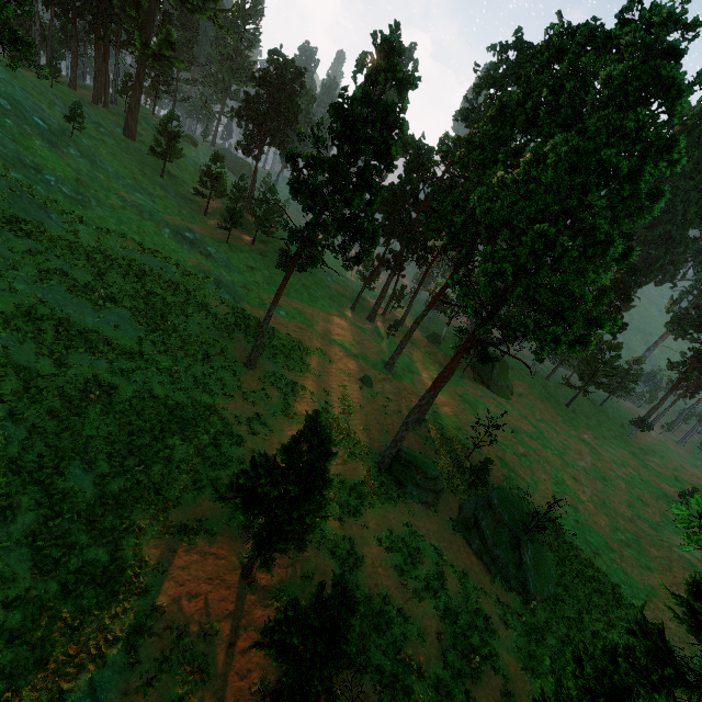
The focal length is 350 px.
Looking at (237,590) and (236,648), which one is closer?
(236,648)

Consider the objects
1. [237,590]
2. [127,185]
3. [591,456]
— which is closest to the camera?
[237,590]

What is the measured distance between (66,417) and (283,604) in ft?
44.7

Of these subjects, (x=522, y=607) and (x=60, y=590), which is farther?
(x=522, y=607)

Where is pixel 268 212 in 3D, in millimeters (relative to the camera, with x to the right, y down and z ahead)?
(-11635, -19494, 49312)

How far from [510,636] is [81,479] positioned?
24647mm

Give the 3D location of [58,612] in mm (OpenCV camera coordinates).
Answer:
(-9961, 8915, 11961)

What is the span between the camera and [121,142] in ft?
163

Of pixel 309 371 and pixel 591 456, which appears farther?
pixel 591 456

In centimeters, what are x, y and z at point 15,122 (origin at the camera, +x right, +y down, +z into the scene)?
(-3033, -2070, 3177)

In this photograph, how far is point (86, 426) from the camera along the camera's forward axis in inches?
693

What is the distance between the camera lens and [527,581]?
78.4 ft

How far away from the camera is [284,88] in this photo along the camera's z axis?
5578 centimetres

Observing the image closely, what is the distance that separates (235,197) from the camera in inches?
1727

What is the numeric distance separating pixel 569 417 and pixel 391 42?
205 feet

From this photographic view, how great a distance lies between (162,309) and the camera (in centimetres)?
2789

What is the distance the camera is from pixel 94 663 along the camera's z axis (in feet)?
36.4

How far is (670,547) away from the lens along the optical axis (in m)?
36.2

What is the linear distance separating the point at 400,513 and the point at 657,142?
25815 mm

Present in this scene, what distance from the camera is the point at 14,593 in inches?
457

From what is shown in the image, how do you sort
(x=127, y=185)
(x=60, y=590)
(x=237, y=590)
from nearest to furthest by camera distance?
(x=60, y=590) → (x=237, y=590) → (x=127, y=185)

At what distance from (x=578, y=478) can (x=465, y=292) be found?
35.0m

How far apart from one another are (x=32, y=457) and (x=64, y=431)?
6.94 ft
